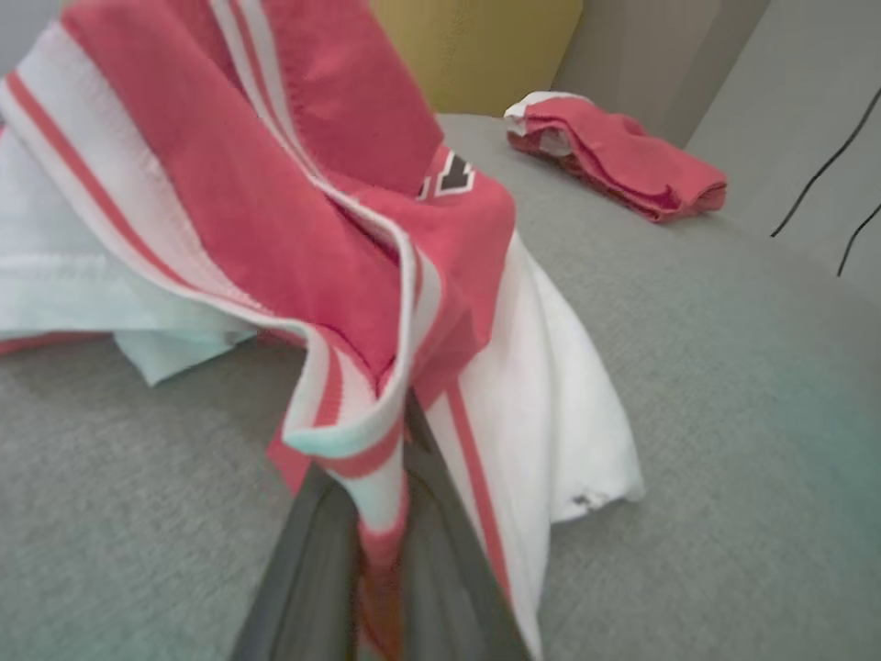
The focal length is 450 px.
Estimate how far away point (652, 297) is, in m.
0.23
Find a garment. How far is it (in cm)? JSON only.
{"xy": [625, 162], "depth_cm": 32.2}
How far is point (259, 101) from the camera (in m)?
0.11
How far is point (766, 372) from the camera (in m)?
0.22
